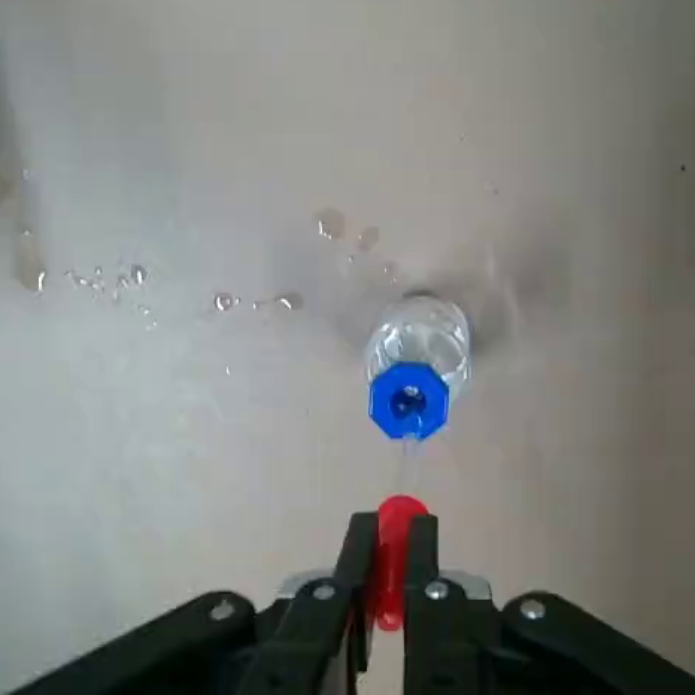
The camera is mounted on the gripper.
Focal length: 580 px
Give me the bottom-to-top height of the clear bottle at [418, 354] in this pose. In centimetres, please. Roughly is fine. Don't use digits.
eleven centimetres

